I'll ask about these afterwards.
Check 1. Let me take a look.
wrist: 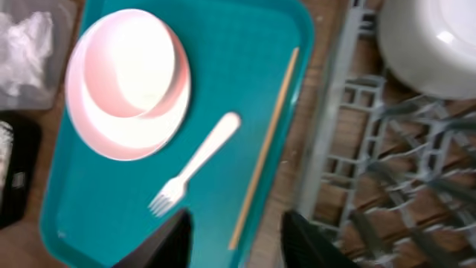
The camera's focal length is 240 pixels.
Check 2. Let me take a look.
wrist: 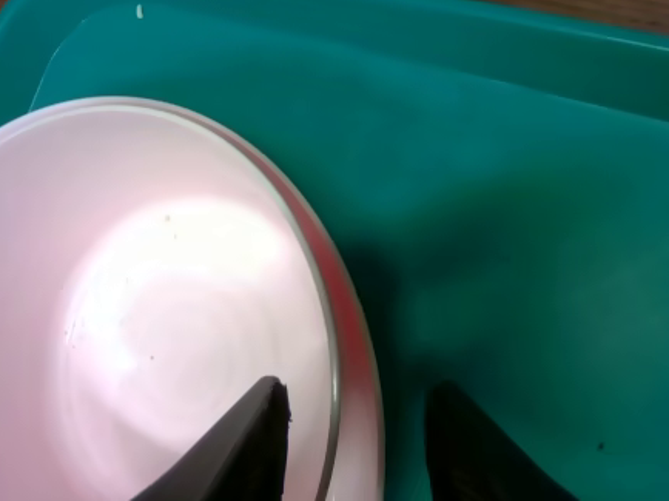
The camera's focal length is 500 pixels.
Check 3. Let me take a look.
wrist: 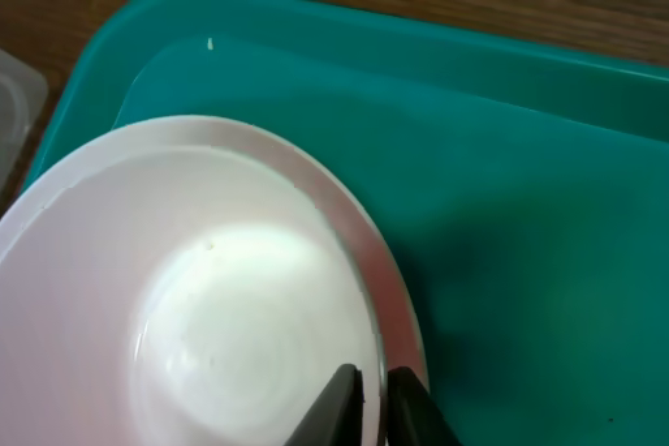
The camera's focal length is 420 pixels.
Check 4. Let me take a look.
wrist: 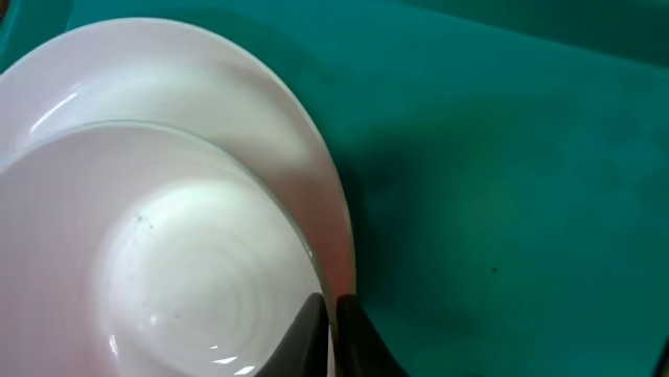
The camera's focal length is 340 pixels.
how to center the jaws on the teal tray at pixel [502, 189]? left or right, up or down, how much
right 5.9 cm, then up 2.2 cm
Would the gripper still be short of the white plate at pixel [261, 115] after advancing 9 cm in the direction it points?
no
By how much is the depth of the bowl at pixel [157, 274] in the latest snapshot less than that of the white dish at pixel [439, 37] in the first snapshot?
2.3 cm
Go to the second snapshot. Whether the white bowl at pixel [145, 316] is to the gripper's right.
no
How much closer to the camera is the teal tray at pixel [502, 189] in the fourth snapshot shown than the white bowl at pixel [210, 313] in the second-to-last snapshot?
2.0 cm
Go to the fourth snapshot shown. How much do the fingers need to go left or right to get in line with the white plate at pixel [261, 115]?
left 2.6 cm
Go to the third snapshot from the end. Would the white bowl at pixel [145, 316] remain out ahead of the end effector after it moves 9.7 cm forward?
no
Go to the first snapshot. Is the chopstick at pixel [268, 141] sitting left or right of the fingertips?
right
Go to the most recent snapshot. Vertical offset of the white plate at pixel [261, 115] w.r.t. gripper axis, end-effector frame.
up 4.3 cm
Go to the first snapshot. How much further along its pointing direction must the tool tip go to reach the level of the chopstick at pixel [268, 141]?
around 16.8 cm
